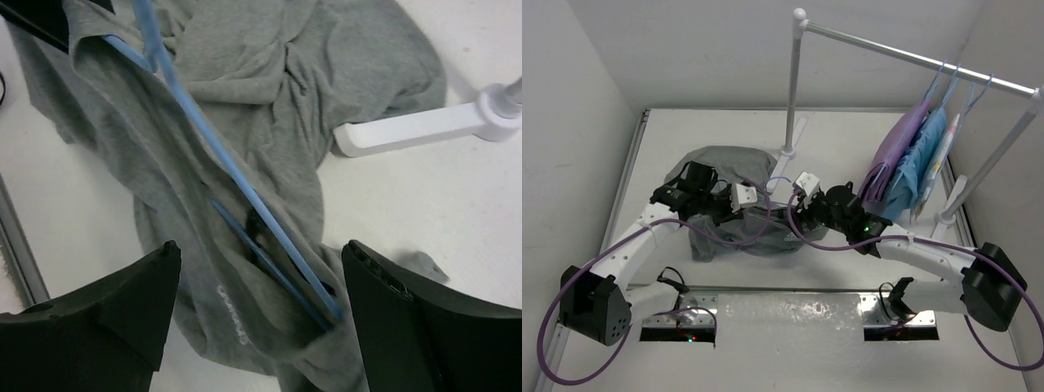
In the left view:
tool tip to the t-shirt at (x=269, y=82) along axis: 22 centimetres
